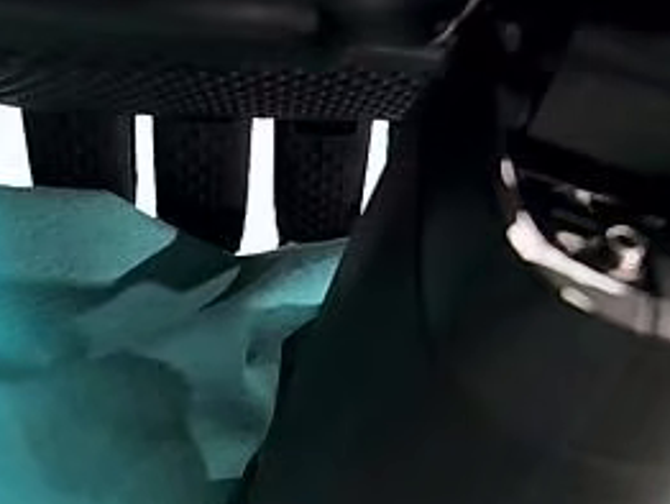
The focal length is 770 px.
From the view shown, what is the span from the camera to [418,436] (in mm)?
65

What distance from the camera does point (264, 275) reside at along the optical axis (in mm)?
117

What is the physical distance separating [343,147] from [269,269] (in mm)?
22

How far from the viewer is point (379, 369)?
6.6cm

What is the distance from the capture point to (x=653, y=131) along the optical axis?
6.3 centimetres

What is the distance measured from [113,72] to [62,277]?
4.7cm

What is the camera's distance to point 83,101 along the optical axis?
0.09 m

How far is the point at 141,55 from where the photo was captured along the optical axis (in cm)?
6.5

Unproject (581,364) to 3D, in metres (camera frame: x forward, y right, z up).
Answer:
(0.058, 0.018, -0.008)

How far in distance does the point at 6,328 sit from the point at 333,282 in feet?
0.20

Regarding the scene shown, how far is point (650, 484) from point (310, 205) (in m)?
0.07

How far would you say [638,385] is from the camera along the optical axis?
58mm

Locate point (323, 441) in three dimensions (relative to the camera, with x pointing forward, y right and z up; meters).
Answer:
(0.073, -0.001, -0.018)

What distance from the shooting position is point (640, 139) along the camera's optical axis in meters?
0.06

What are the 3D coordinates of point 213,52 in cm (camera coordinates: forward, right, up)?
(6.2, -1.0, 1.6)

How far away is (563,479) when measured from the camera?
62 mm

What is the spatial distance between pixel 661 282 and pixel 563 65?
0.058ft
